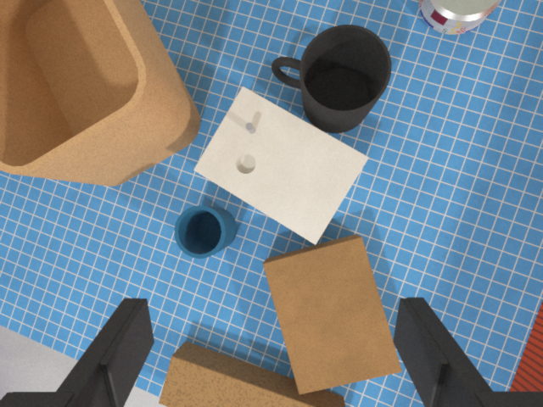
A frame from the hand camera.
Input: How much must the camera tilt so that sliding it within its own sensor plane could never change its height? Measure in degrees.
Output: 7 degrees
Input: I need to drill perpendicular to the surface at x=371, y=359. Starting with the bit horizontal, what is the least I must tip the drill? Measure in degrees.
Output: 90 degrees
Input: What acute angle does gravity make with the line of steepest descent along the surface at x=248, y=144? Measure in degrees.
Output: 90 degrees
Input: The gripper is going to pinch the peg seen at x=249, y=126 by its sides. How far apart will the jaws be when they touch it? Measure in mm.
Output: 8 millimeters
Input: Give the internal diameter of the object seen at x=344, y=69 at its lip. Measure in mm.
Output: 84 millimeters
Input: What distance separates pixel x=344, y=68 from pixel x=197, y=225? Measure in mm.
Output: 274 millimeters
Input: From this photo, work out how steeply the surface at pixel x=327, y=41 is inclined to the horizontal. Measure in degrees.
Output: 89 degrees
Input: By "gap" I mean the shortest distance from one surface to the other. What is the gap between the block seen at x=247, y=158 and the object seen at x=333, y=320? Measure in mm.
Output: 7 millimeters
